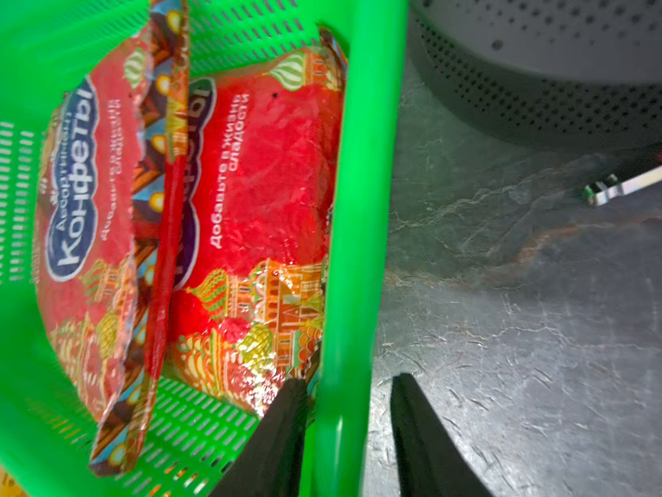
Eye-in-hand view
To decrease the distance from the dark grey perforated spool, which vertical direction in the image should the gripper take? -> up
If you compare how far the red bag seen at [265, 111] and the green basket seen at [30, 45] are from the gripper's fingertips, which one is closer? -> the red bag
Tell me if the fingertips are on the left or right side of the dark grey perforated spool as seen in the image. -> left
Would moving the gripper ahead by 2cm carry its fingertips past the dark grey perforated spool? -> no
